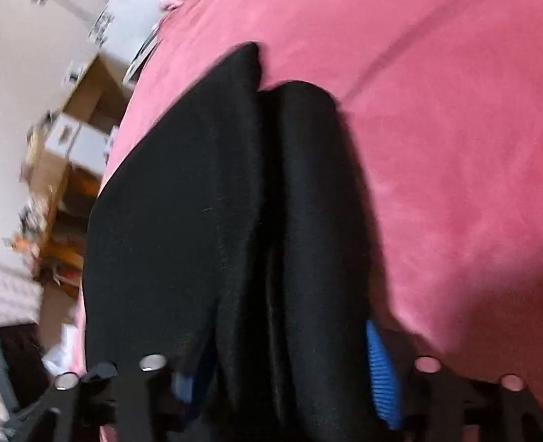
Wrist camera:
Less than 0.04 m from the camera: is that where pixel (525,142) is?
Nope.
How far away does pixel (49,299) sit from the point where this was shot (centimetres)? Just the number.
136.0
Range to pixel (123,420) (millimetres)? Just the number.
53
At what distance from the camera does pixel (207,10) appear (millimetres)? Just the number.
568
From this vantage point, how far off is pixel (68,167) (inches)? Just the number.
52.3
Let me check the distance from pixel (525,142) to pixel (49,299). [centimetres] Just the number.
193.1
